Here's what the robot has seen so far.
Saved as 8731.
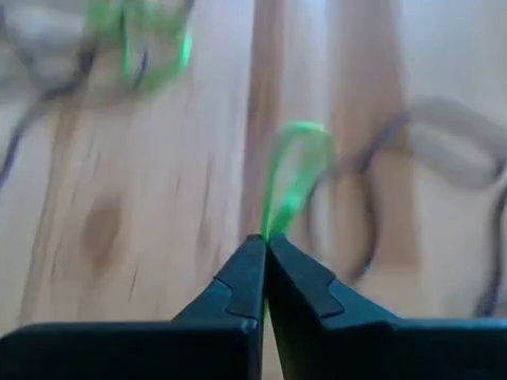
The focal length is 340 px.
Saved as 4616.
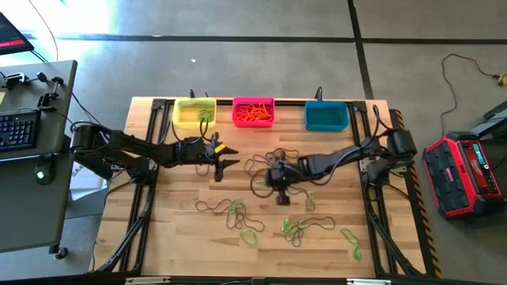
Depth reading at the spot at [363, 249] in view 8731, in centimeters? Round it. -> Looks like 17 centimeters.
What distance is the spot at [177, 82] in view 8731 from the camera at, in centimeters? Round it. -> The camera is 19 centimeters from the spot at [177, 82] in view 8731.
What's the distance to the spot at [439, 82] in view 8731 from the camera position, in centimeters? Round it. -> Around 20 centimeters.
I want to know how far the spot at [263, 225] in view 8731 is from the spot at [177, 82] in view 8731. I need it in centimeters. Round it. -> approx 9 centimeters
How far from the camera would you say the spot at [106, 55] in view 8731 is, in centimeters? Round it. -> It's about 19 centimeters away.
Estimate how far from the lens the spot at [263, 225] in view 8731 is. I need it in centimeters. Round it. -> It's roughly 17 centimeters from the lens.
